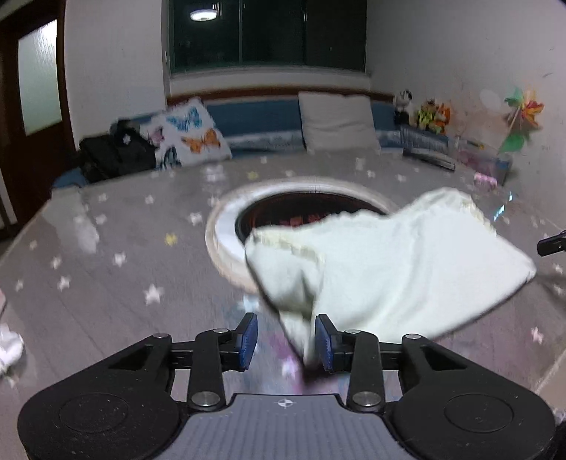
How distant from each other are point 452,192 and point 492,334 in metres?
0.265

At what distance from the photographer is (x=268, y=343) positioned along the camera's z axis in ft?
0.727

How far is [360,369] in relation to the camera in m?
0.071

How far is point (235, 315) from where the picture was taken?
0.249 meters

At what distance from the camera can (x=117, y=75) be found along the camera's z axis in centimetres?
149.4

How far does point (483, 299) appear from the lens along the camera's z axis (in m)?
0.238

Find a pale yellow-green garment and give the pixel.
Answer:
(395,267)

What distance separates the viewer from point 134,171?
124.5 centimetres

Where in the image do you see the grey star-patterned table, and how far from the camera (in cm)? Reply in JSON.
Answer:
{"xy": [118, 221], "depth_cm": 41.1}

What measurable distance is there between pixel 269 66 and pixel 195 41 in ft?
2.545

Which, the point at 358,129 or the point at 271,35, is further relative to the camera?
the point at 271,35

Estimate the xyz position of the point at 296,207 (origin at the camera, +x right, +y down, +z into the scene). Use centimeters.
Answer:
(2.2, -3.6, 44.7)

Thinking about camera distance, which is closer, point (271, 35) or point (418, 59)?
point (418, 59)

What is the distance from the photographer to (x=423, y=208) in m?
0.374

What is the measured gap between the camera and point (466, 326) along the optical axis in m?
0.224

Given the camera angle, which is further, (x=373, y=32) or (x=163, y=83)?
(x=373, y=32)

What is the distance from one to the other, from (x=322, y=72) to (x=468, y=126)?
1523 millimetres

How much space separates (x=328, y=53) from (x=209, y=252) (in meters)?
2.939

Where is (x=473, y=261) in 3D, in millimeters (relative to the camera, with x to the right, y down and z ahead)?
(234, 34, 280)
